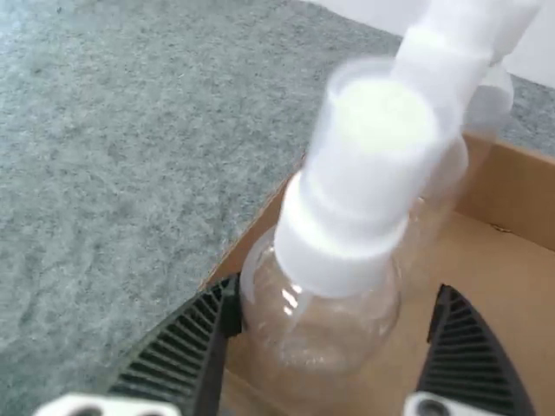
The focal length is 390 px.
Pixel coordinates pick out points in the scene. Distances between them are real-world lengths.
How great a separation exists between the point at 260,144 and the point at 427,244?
119mm

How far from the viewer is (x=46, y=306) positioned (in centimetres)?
18.3

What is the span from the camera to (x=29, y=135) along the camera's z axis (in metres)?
0.251

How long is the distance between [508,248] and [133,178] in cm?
21.3

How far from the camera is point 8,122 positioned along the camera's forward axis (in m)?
0.258

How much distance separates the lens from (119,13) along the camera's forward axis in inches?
13.60

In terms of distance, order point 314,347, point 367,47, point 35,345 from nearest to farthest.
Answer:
point 314,347
point 35,345
point 367,47

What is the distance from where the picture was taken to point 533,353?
0.577 feet

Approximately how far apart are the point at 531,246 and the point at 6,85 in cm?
35.8

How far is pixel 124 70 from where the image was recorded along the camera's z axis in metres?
0.295

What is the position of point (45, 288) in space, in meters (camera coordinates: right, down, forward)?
(-0.115, 0.038, 0.188)

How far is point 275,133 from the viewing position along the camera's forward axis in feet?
0.855

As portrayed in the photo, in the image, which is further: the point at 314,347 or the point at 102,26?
the point at 102,26

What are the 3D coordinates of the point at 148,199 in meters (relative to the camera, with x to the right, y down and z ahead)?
(-0.078, -0.005, 0.223)

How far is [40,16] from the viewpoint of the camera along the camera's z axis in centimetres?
34.1

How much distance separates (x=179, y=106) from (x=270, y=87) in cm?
6.7

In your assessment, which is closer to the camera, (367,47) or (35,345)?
(35,345)

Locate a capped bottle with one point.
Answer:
(334, 333)
